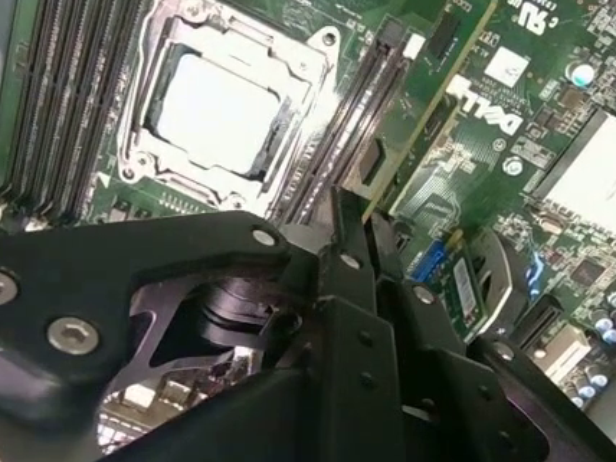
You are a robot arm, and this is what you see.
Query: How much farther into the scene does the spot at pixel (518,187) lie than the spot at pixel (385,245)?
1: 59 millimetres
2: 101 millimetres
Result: 2
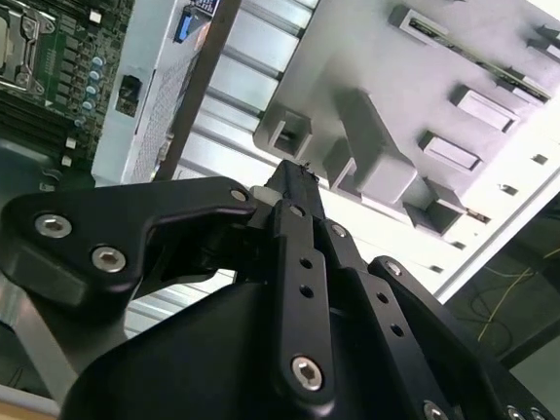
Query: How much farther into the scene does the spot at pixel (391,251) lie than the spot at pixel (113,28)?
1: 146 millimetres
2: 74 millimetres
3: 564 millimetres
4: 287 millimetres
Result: 1
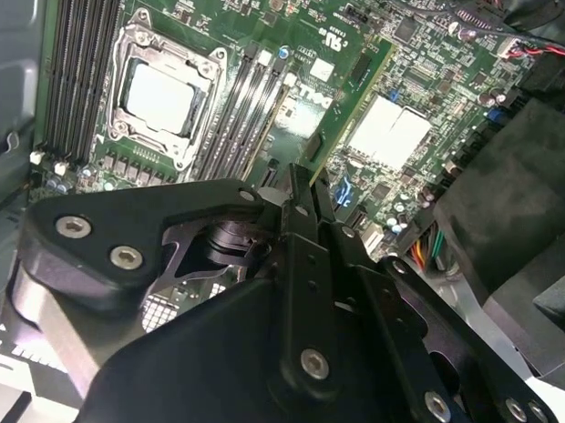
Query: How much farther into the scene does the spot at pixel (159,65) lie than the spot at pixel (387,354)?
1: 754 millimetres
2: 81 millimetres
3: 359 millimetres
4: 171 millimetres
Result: 4
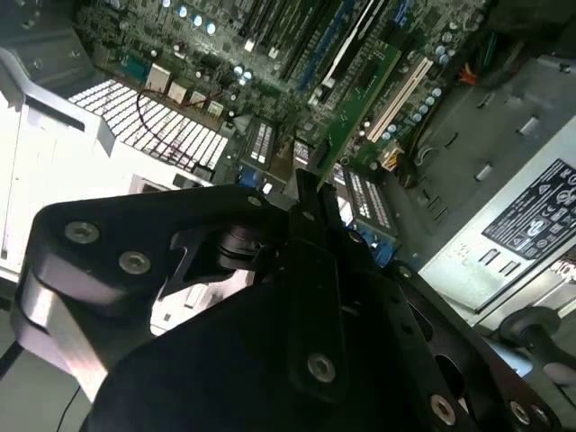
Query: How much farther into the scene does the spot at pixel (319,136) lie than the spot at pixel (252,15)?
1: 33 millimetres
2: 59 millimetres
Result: 2
